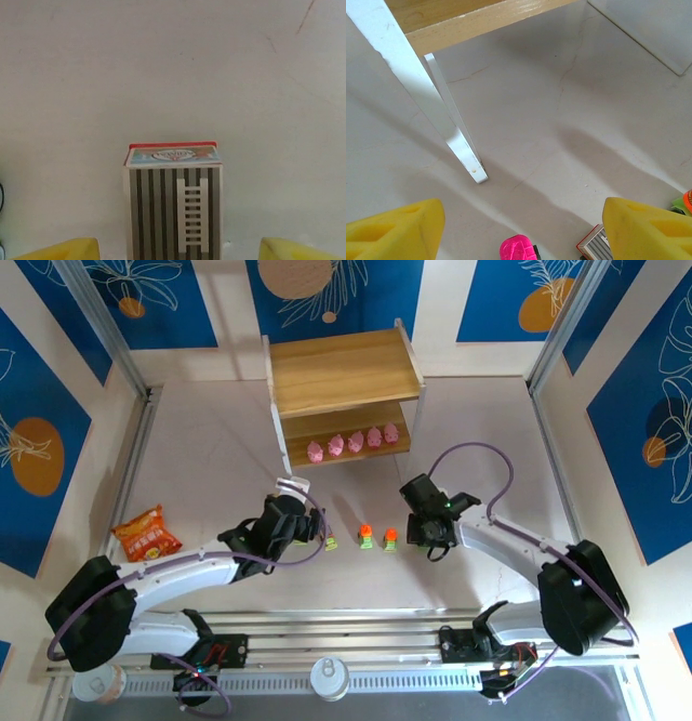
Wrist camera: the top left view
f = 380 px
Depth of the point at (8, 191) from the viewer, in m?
0.137 m
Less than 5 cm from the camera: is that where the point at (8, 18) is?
no
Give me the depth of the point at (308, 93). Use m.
0.129 m
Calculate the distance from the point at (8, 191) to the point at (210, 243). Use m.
0.079 m
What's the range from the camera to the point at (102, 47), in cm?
12.8 cm
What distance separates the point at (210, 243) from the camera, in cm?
9.9 cm
